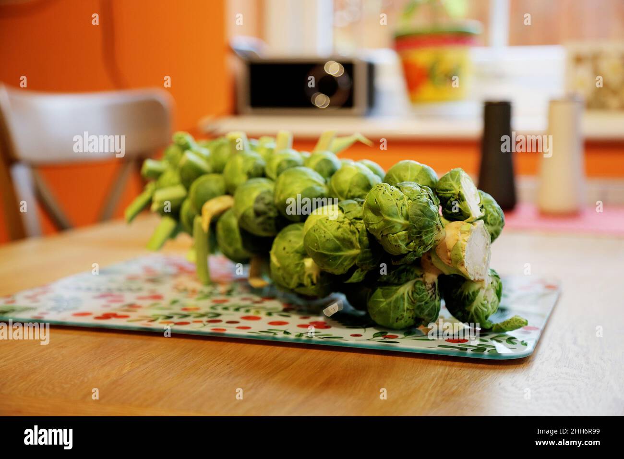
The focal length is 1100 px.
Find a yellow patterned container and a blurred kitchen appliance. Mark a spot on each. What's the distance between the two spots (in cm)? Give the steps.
Yellow patterned container: at (437, 61), depth ~ 195.3 cm
Blurred kitchen appliance: at (306, 86), depth ~ 206.6 cm
Offset in the image plane ~ 23.5 cm
Depth offset = 206.6 - 195.3 = 11.3 cm
Distance = sqrt(offset in the image plane**2 + depth offset**2) = sqrt(23.5**2 + 11.3**2) = 26.1 cm
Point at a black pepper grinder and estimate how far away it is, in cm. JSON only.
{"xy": [497, 154], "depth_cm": 134.9}
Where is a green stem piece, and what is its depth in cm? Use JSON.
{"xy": [201, 251], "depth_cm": 94.9}
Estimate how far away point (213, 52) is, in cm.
210.1
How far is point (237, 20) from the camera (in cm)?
211.1
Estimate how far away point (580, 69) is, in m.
1.886
